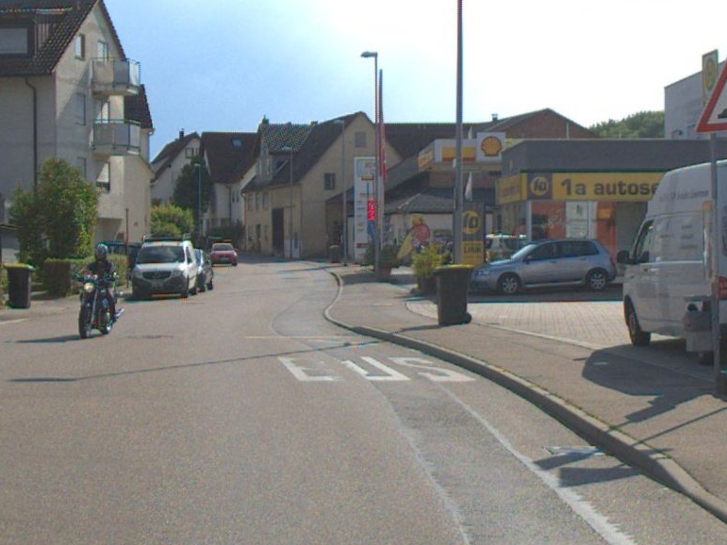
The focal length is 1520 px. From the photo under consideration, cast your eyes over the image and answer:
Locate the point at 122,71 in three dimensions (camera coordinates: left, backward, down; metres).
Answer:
(11.21, -70.70, -8.93)

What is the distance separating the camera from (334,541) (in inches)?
323

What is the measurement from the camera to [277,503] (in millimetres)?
9379

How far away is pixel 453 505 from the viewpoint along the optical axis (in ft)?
30.7

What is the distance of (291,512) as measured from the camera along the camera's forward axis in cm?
905

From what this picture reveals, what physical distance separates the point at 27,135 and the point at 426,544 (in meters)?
60.9

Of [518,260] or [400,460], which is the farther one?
[518,260]

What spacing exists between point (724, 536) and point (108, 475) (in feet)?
14.0

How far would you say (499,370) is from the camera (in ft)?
62.4

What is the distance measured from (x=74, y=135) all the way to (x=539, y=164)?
95.3 feet

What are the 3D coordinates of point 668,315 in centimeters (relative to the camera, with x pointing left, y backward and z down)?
(-417, -2082, 56)

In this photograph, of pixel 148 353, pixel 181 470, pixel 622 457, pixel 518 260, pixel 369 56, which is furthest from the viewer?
pixel 369 56

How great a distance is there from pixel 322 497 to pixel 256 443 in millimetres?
2814

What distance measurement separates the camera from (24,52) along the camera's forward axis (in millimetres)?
67023

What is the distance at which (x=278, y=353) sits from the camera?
22.8m

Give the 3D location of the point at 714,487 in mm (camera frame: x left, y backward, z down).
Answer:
(-2311, -10030, 1343)

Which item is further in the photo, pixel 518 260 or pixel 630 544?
pixel 518 260

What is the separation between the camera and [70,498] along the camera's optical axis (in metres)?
9.50

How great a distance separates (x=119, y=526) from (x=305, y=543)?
3.65 feet

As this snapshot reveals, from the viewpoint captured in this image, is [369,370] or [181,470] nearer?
[181,470]

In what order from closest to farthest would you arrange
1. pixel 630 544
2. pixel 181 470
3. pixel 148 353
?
pixel 630 544 < pixel 181 470 < pixel 148 353

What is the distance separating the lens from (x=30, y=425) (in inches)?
532

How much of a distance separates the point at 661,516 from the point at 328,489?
2.15 metres
